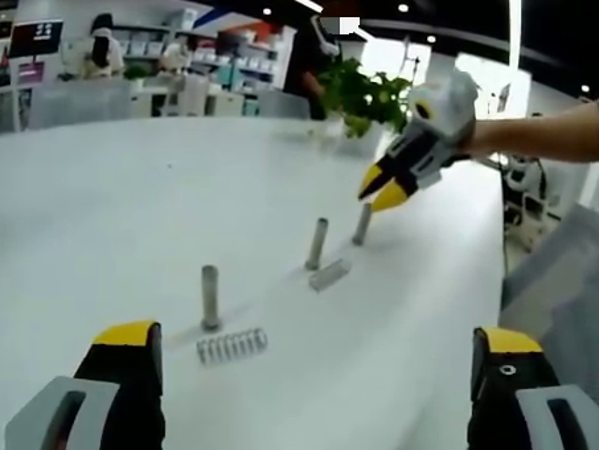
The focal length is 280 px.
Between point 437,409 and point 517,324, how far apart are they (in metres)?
0.213

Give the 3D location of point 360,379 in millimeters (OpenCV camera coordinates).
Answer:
(43, 118, 187)

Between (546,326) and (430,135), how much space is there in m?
0.281

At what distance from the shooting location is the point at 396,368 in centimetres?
19.7

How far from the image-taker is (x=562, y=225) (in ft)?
0.882

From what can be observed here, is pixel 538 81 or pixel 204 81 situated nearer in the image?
pixel 204 81

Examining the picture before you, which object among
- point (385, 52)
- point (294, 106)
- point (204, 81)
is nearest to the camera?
point (294, 106)

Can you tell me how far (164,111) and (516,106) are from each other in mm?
4842

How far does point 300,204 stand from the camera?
1.519 feet

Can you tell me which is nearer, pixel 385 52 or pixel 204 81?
pixel 204 81

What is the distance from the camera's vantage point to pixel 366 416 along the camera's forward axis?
0.157m

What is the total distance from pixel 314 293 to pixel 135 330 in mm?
199

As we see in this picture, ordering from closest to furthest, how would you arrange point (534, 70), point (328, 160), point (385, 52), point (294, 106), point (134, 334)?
point (134, 334)
point (328, 160)
point (294, 106)
point (534, 70)
point (385, 52)

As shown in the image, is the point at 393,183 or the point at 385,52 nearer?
the point at 393,183

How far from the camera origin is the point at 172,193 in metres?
0.411

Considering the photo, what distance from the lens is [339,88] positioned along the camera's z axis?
0.842 m

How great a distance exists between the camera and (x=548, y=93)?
2.703 metres

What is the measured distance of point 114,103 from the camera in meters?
0.884

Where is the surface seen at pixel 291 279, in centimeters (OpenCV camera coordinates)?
(-0.9, 5.6, 28.5)

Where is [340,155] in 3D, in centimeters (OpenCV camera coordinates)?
(12.8, -21.8, 85.7)

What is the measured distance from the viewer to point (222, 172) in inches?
21.01

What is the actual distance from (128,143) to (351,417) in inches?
29.22

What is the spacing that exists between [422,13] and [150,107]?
418.9 cm
